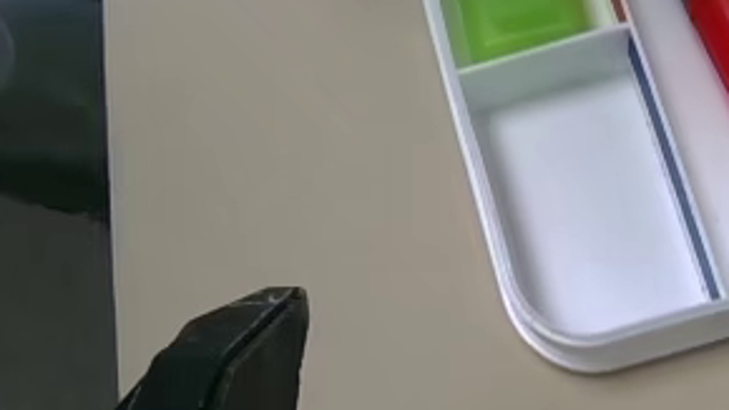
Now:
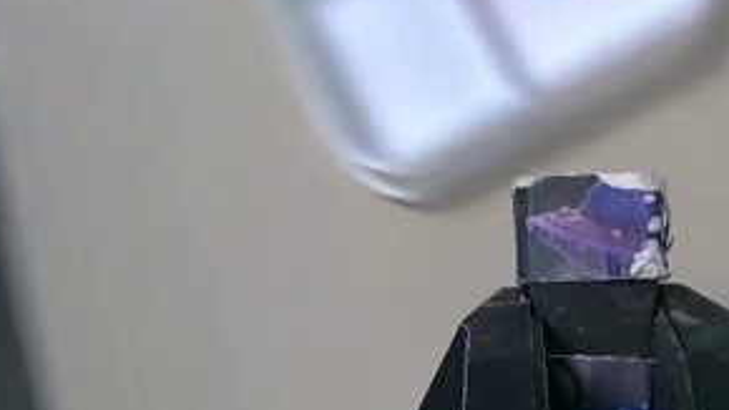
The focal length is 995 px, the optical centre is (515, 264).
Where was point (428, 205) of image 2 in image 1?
[586, 379]
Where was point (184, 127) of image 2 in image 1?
[329, 224]
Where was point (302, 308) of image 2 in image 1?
out of view
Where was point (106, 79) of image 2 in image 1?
[253, 149]
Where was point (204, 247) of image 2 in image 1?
[328, 366]
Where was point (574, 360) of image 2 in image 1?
out of view
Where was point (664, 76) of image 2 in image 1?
out of view
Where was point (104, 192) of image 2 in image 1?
[228, 276]
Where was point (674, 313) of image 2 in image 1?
on the gripper
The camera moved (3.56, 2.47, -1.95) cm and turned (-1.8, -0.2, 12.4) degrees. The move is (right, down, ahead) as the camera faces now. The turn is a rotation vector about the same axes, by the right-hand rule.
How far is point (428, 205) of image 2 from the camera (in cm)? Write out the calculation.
In image 1: (586, 379)
Lens distortion: small
With the camera's turn undone = (586, 379) rotated by (1.8, 0.2, -12.4) degrees = (609, 329)
Disparity in x = 609 − 428 = 181 px
Pixels from centre = 609 − 515 = 94 px
Depth = (focal length × move right − pixels from centre × move ahead) ÷ disparity = (995 × 3.56 − 94 × (-1.95)) ÷ 181 = (3542.2 − (-183.3)) ÷ 181 = 3725.5 ÷ 181 = 20.6 cm
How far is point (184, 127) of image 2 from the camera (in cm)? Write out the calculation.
In image 1: (329, 224)
Lens distortion: small
With the camera's turn undone = (329, 224) rotated by (1.8, 0.2, -12.4) degrees = (325, 233)
Disparity in x = 325 − 184 = 141 px
Pixels from centre = 325 − 515 = -190 px
Depth = (focal length × move right − pixels from centre × move ahead) ÷ disparity = (995 × 3.56 − (-190) × (-1.95)) ÷ 141 = (3542.2 − 370.5) ÷ 141 = 3171.7 ÷ 141 = 22.5 cm
